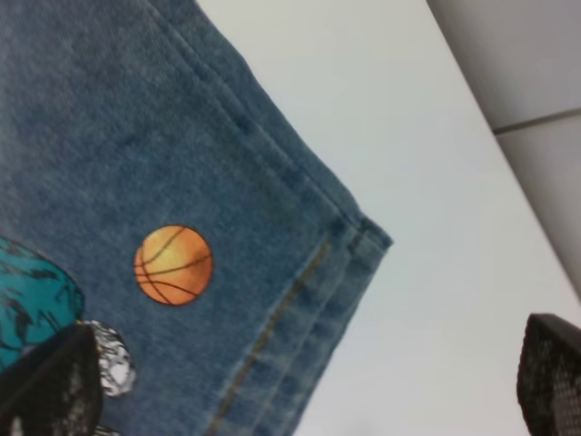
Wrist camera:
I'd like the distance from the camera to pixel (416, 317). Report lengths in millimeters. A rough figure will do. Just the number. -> 265
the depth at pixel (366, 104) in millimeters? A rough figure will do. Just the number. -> 258
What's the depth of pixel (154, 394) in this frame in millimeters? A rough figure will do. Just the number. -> 195
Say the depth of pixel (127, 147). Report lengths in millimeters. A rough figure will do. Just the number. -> 193
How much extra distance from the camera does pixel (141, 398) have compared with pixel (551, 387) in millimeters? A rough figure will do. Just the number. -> 91
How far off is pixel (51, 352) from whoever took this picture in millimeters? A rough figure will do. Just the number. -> 96
